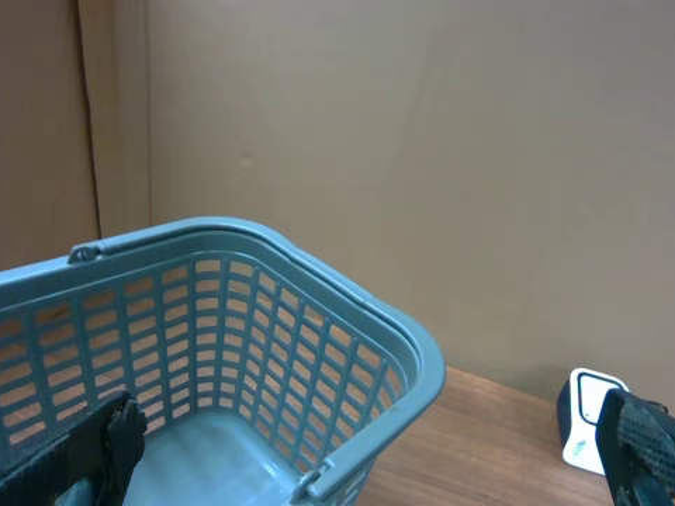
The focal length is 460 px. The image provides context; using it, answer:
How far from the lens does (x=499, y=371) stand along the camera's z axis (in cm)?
75.3

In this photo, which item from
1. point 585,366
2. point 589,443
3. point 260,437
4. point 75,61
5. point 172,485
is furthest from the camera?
point 585,366

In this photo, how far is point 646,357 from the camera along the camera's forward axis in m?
0.658

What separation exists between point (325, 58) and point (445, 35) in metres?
0.167

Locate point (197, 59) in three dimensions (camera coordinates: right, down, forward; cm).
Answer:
(-21.1, -29.3, 70.6)

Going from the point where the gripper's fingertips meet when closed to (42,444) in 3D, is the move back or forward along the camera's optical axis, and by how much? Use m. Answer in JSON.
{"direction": "back", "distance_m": 0.022}

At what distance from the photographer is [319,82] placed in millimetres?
657

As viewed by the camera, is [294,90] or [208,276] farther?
[294,90]

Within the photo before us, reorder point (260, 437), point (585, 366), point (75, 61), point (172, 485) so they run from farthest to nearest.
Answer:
point (585, 366)
point (75, 61)
point (260, 437)
point (172, 485)

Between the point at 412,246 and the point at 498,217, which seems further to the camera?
the point at 412,246

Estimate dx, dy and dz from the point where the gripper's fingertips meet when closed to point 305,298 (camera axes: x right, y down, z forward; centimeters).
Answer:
(-3.6, 1.0, 34.7)

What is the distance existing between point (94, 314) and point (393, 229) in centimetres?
43.2

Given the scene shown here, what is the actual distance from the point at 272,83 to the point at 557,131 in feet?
1.338

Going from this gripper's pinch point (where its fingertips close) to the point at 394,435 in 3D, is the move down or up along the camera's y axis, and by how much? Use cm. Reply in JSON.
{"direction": "down", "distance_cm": 7.8}

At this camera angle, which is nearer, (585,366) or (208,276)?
(208,276)

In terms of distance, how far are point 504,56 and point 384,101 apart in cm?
16.7

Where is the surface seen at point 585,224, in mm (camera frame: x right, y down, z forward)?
(346, -40, 610)

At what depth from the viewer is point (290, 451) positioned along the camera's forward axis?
20.35 inches

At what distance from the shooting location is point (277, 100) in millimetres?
690

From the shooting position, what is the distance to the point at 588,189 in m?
0.590

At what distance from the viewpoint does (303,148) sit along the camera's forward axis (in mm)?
709

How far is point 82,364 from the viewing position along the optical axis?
430 millimetres

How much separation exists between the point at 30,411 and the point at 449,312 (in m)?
0.559

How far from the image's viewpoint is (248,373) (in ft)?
1.744

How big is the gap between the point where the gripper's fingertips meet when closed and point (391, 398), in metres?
0.303

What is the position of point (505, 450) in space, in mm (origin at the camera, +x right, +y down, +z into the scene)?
(237, 278, 623)

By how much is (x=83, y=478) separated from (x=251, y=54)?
682 millimetres
